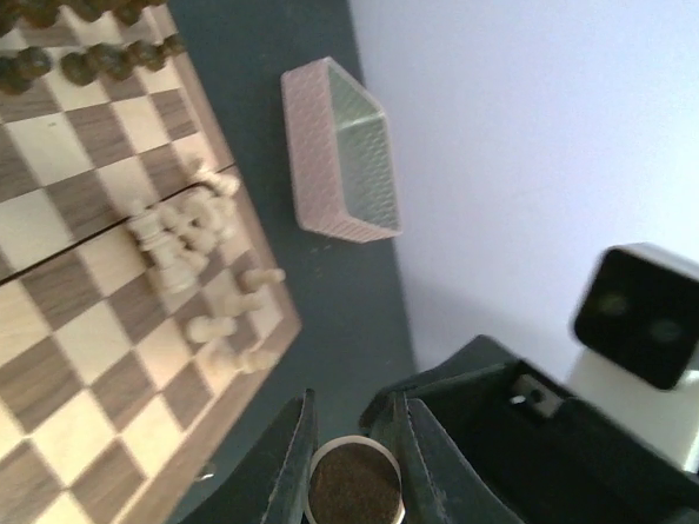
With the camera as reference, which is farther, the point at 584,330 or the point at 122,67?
the point at 122,67

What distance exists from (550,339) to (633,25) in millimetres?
454

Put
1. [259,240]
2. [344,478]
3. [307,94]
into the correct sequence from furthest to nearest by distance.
[307,94], [259,240], [344,478]

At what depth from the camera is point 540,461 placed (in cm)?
17.0

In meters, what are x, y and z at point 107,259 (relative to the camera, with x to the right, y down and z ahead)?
(-0.122, -0.001, 0.233)

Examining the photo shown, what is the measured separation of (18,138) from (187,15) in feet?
0.689

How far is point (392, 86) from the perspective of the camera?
0.760 meters

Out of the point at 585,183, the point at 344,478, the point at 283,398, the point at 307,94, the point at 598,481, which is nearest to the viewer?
the point at 344,478

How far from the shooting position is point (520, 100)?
2.248 feet

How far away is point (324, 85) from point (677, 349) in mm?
392

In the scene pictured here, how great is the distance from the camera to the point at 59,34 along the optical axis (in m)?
0.230

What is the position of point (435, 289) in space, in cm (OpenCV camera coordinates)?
(14.0, 4.3, 74.6)

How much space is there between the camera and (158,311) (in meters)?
0.257

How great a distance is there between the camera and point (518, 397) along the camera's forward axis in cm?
18.6

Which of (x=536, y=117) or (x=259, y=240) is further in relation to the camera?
(x=536, y=117)

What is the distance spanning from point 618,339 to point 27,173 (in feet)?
0.829

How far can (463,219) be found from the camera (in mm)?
726

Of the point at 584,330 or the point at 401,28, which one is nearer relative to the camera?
the point at 584,330

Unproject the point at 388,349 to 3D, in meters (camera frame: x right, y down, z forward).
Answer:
(0.054, 0.118, 0.628)

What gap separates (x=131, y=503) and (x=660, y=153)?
71.2 cm

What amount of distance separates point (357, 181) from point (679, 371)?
49.6 centimetres

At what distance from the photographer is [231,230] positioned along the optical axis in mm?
298

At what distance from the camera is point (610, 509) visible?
0.495ft
